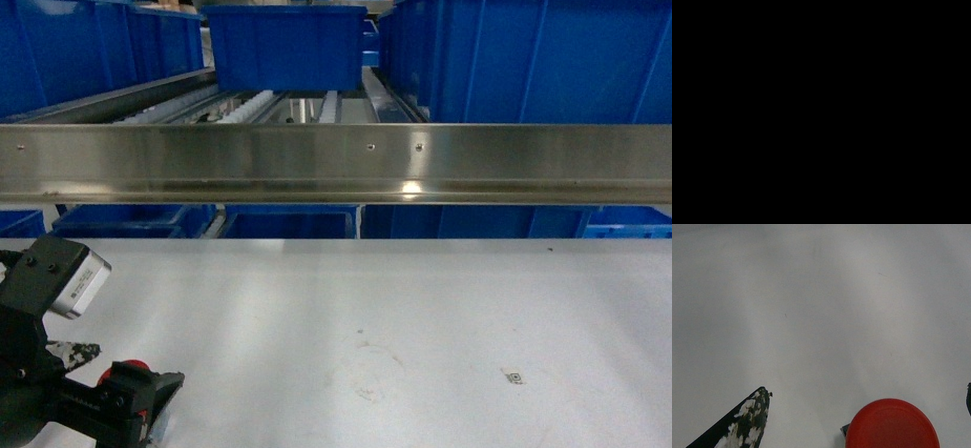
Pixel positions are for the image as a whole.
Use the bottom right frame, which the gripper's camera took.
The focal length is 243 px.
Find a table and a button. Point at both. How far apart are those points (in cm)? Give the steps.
Table: pixel (844, 298), depth ≈ 21.0 cm
Button: pixel (892, 440), depth ≈ 9.3 cm
Gap across the image ≈ 7.8 cm
Depth gap = 21.0 - 9.3 = 11.7 cm
Total distance = √(gap across the image² + depth gap²) = √(7.8² + 11.7²) = 14.1 cm
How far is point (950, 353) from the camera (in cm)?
19.1
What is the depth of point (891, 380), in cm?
17.8
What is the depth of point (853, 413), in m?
0.17
